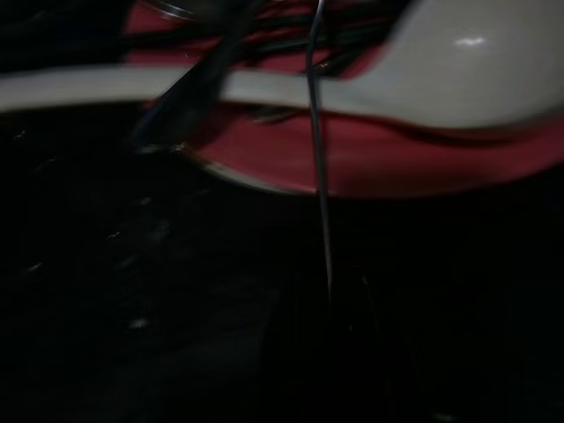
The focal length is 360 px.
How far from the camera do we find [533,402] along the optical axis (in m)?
0.113

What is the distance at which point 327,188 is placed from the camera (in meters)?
0.106

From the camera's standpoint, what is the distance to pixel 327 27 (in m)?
0.123

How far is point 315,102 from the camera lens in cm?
10.3
